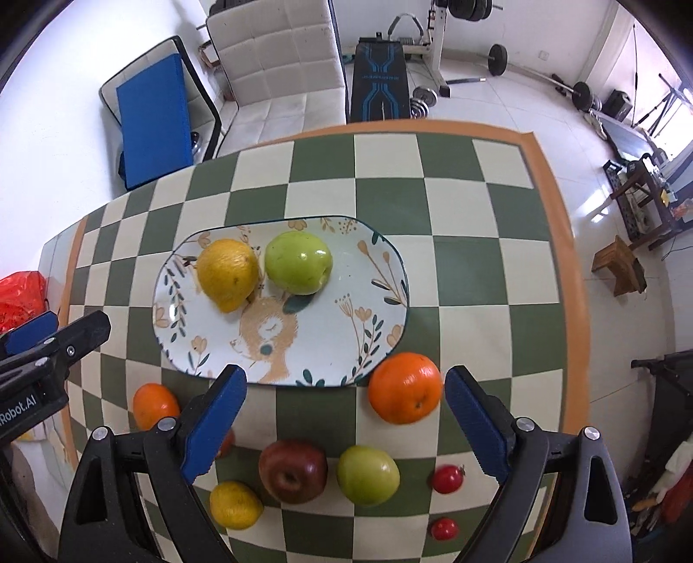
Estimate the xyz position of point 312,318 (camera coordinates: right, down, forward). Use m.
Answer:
(-0.030, 0.023, 0.249)

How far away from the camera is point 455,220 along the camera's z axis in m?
0.263

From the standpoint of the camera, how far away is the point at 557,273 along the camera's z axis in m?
0.237

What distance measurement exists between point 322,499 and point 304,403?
0.111 metres

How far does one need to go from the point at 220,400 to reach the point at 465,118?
64.47 inches

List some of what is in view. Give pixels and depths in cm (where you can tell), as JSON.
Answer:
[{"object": "red apple", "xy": [293, 471], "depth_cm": 17.9}, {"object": "big lemon", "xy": [228, 273], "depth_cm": 21.3}, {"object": "green apple", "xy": [299, 262], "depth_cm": 21.4}, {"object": "wooden stool", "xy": [620, 271]}, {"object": "floral oval plate", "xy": [329, 338], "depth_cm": 24.3}]

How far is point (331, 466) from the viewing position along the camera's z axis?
0.224 meters

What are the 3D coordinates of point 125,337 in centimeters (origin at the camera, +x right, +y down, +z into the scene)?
(-30.6, 6.1, 27.8)

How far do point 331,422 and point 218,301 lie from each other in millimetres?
154

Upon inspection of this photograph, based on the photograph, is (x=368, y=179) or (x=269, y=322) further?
(x=368, y=179)

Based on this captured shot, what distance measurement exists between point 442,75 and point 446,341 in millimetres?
1908

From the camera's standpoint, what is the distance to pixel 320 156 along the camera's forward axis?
0.298 meters

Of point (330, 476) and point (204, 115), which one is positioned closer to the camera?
point (330, 476)

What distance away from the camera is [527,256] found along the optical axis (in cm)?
24.6

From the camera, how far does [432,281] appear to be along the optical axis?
0.253 metres

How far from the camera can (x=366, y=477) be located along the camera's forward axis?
18.0 cm

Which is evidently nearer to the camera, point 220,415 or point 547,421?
point 220,415

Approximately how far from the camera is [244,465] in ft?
0.755
